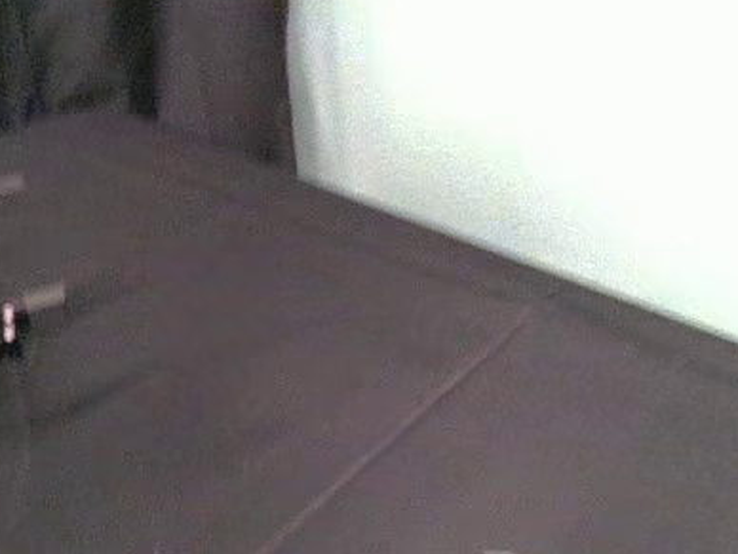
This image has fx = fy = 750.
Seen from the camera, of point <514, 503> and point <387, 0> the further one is point <387, 0>.
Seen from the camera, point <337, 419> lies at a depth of 398 millimeters.
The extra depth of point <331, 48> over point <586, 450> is 557 millimeters.
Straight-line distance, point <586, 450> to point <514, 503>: 51 millimeters.
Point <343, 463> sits 373 millimeters from the camera.
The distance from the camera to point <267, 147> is 855 millimeters.
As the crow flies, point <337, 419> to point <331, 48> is 640 millimeters.
